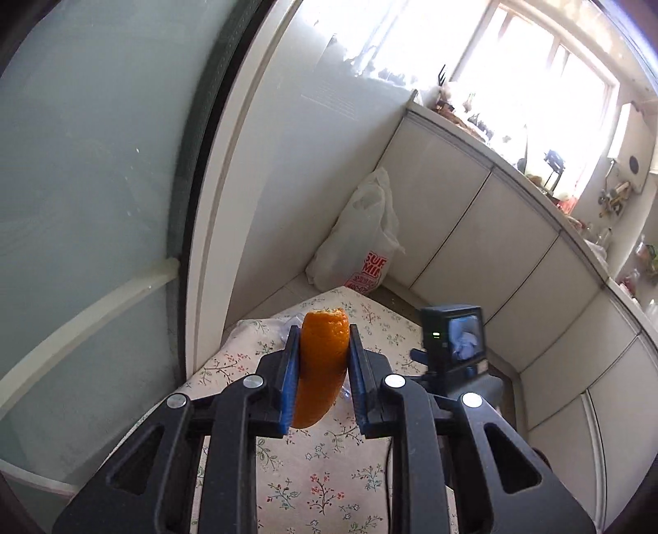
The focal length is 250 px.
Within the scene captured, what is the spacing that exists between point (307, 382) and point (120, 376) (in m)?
0.208

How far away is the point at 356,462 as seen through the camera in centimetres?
27.6

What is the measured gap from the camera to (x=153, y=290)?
156 mm

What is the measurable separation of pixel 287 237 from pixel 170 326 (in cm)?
46.7

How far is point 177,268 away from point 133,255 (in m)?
0.045

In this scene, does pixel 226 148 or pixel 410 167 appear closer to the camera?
pixel 226 148

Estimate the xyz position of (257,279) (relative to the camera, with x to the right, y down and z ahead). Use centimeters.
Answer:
(-17.3, 1.9, 64.3)

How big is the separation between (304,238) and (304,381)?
68.3cm

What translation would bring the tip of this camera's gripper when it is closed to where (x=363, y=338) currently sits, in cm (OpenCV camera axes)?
(7.7, 9.7, 35.2)

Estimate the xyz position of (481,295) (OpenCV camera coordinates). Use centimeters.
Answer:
(68.2, 10.1, 94.3)

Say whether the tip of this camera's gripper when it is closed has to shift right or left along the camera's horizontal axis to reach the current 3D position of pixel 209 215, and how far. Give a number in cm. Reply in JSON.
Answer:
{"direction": "left", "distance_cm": 8.2}

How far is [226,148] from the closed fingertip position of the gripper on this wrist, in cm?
12.9

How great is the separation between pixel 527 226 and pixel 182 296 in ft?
3.608

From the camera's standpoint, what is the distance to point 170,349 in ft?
0.760

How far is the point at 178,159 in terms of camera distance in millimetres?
124

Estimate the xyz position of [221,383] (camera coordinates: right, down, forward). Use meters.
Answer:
(-0.136, 0.147, 0.293)

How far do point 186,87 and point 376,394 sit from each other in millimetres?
166

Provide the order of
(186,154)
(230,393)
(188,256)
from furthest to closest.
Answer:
(188,256) > (186,154) > (230,393)

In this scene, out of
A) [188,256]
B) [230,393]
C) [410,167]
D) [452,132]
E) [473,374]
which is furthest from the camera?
[410,167]

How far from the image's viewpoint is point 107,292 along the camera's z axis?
0.121m

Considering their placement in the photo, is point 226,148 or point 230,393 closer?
point 230,393

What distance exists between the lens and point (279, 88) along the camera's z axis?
0.137 m

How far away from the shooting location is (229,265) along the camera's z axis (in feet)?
0.791

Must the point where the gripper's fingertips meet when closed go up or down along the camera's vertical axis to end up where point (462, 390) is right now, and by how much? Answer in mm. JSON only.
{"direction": "down", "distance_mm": 76}

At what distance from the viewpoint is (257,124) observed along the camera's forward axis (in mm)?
148

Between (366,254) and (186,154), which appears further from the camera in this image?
(366,254)

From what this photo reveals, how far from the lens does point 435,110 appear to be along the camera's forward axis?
3.485 feet
